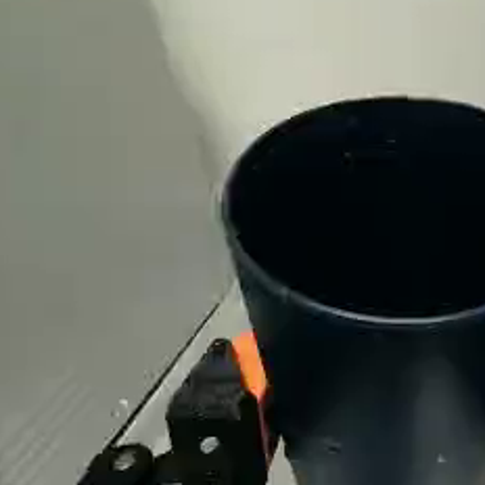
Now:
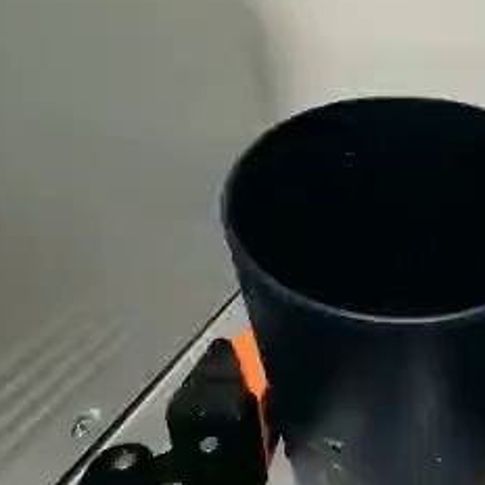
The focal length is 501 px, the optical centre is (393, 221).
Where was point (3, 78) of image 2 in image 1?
[54, 203]
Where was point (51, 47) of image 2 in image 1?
[77, 178]
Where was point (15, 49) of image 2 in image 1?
[59, 184]
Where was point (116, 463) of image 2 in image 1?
on the gripper
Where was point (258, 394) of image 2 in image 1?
on the gripper
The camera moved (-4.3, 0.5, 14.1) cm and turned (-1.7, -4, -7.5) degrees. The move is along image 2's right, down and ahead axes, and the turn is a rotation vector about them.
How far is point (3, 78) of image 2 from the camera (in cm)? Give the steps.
Same point in image 1: (54, 203)
Lens distortion: small
Without the rotation = (54, 203) rotated by (1.7, 4, 7.5) degrees = (108, 149)
Disparity in x = 108 - 3 = 105 px
Pixels from centre = 108 - 393 = -285 px
Depth = (focal length * move right - pixels from centre * move ahead) / disparity = (501 * (-4.3) - (-285) * 14.1) / 105 = (-2154.3 - (-4018.5)) / 105 = 1864.2 / 105 = 17.8 cm
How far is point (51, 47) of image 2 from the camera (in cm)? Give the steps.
Same point in image 1: (77, 178)
Lens distortion: small
Without the rotation = (77, 178) rotated by (1.7, 4, 7.5) degrees = (131, 128)
Disparity in y = 128 - 47 = 81 px
Pixels from centre = 128 - 221 = -93 px
Depth = (focal length * move down - pixels from centre * move ahead) / disparity = (501 * 0.5 - (-93) * 14.1) / 81 = (250.5 - (-1311.3)) / 81 = 1561.8 / 81 = 19.3 cm
